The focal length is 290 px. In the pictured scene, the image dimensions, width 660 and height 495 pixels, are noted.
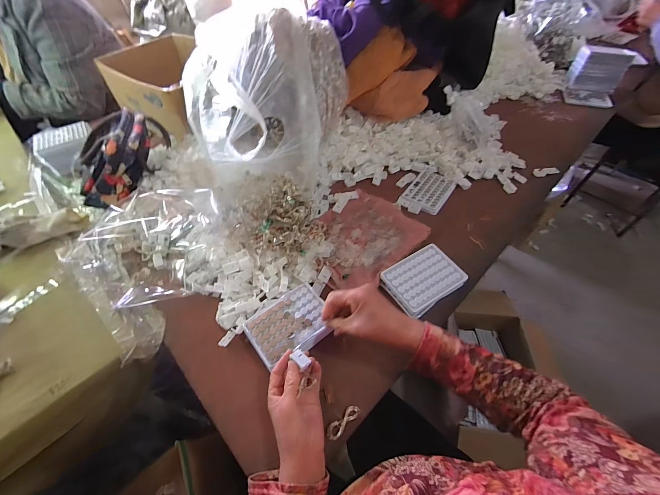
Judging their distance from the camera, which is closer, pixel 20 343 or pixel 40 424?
pixel 40 424

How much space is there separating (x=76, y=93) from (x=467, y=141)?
1.188 m

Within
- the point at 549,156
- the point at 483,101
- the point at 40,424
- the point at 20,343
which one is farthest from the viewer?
the point at 483,101

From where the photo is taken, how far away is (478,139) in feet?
2.242

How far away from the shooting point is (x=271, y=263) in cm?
54.2

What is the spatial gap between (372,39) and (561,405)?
760 millimetres

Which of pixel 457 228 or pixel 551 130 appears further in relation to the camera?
pixel 551 130

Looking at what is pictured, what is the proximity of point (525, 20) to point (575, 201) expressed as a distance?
3.213 ft

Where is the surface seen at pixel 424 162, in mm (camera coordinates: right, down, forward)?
(244, -218, 751)

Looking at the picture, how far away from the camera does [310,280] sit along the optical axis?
0.537m

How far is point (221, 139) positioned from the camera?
1.802 feet

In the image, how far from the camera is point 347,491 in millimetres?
354

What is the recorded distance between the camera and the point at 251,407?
429mm

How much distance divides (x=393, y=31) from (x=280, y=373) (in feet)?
2.470

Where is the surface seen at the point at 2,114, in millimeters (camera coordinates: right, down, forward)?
(-1065, -433, 949)

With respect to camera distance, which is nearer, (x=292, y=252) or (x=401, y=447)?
(x=292, y=252)

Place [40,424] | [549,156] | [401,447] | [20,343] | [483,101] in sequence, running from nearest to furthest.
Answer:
[40,424] → [20,343] → [401,447] → [549,156] → [483,101]

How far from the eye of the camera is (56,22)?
2.759 ft

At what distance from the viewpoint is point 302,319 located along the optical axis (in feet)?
1.557

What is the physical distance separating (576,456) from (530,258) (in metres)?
1.366

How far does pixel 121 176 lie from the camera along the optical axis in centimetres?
61.9

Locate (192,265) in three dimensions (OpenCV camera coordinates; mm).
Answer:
(-271, 36, 576)

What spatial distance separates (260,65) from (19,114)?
3.107 ft
